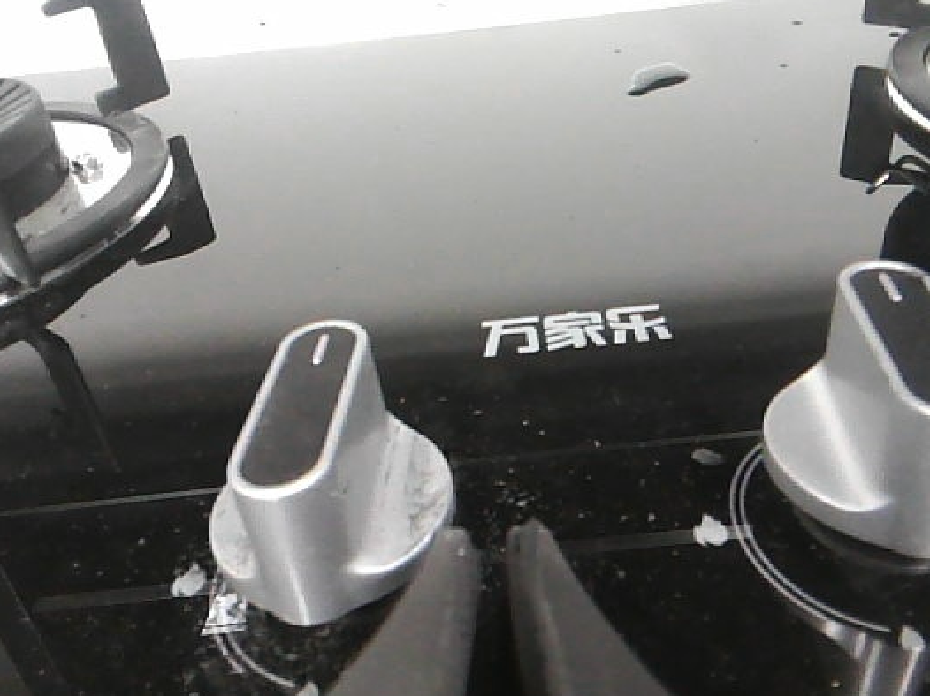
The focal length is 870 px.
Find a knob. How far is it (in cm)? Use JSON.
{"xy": [333, 504], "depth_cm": 13.7}
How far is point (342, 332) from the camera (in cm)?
15.8
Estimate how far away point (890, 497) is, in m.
0.142
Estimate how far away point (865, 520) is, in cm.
14.8
